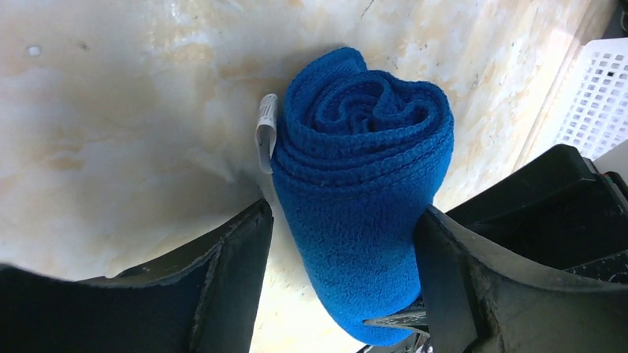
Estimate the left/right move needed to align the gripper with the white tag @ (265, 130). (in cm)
2.6 centimeters to the left.
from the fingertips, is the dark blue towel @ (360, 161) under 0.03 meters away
no
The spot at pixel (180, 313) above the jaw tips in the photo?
No.
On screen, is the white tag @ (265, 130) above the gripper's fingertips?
Yes.
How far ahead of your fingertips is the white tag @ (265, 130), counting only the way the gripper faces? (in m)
The white tag @ (265, 130) is 0.005 meters ahead.
